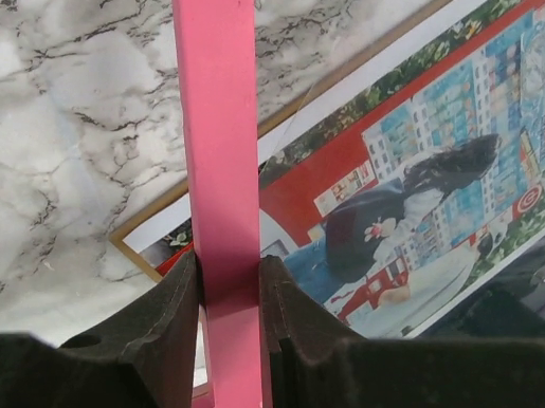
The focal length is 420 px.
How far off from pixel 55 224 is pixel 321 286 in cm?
18.8

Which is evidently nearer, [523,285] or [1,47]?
[1,47]

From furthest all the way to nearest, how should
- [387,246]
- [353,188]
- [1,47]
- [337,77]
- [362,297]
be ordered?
[362,297], [387,246], [353,188], [337,77], [1,47]

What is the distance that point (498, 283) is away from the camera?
1.457 feet

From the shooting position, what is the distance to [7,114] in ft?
0.53

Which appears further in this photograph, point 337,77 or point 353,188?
point 353,188

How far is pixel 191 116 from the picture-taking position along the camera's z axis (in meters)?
0.11

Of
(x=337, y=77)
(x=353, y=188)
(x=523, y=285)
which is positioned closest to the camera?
(x=337, y=77)

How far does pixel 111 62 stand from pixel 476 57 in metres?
0.21

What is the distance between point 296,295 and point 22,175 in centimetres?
14.3

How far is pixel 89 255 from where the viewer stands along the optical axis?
21.3 cm

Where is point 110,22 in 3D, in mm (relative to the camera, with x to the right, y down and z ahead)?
(-65, -73, 163)

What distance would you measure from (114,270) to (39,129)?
0.09 m

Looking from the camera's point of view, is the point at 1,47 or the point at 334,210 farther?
the point at 334,210

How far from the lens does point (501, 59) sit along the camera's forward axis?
270 millimetres

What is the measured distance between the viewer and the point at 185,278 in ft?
0.37

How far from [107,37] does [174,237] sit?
107 mm

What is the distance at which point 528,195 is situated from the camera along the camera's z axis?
0.37 meters

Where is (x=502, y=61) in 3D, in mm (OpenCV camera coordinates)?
(147, -91, 271)

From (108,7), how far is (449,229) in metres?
0.30

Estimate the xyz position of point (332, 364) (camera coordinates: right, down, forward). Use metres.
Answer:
(0.006, 0.015, 0.039)

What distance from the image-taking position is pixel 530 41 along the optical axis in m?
0.27

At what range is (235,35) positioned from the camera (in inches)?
4.27
